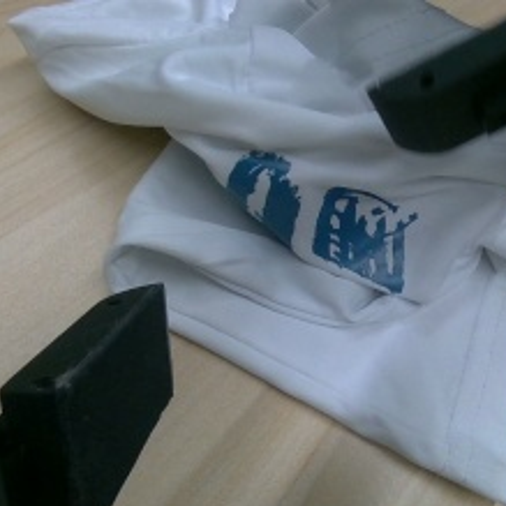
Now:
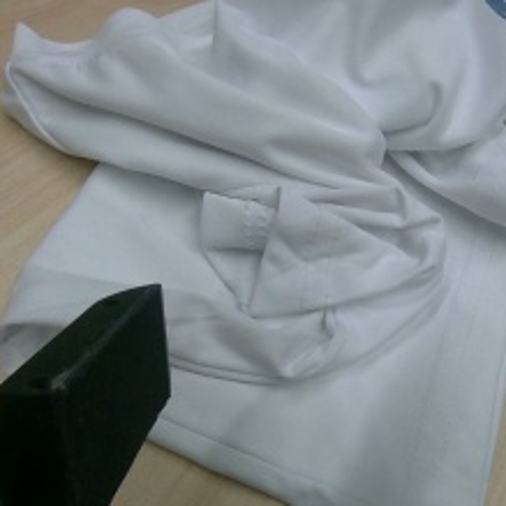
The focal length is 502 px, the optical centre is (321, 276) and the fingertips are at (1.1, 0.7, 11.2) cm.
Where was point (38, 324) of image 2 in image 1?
[147, 248]
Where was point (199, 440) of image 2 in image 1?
[277, 366]
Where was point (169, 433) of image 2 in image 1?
[252, 357]
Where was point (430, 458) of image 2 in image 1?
[471, 403]
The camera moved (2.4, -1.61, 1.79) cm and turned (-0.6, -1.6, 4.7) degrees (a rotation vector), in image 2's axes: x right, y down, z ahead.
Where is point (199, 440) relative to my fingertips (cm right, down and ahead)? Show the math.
In image 1: (277, 366)
Lens distortion: small
Without the rotation = (277, 366) rotated by (0.6, 1.6, -4.7) degrees = (298, 363)
Shift in x = 298 - 199 = 99 px
Pixels from centre = 298 - 321 = -23 px
Depth = (focal length × move right - pixels from centre × move ahead) / shift = (502 × 2.4 - (-23) × 1.79) / 99 = (1204.8 - (-41.17)) / 99 = 1245.97 / 99 = 12.6 cm
Right of the camera = (x - centre x) × depth / focal length = (199 - 321) × 12.6 / 502 = -3.1 cm
Down from the camera = (y - centre y) × depth / focal length = (440 - 276) × 12.6 / 502 = 4.1 cm
Offset = (right, down, depth) - fingertips = (-3.1, 4.1, 12.6) - (1.1, 0.7, 11.2) = (-4.2, 3.4, 1.4) cm
If I closed now, would that point be between the fingertips? no
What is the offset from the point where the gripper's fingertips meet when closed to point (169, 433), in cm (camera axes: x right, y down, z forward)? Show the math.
In image 1: (252, 357)
Lens distortion: small
Without the rotation = (252, 357) rotated by (0.6, 1.6, -4.7) degrees = (273, 356)
Shift in x = 273 - 169 = 104 px
Pixels from centre = 273 - 321 = -48 px
Depth = (focal length × move right - pixels from centre × move ahead) / shift = (502 × 2.4 - (-48) × 1.79) / 104 = (1204.8 - (-85.92)) / 104 = 1290.72 / 104 = 12.4 cm
Right of the camera = (x - centre x) × depth / focal length = (169 - 321) × 12.4 / 502 = -3.8 cm
Down from the camera = (y - centre y) × depth / focal length = (433 - 276) × 12.4 / 502 = 3.9 cm
Offset = (right, down, depth) - fingertips = (-3.8, 3.9, 12.4) - (1.1, 0.7, 11.2) = (-4.9, 3.2, 1.2) cm
If I closed now, would that point be between the fingertips? no
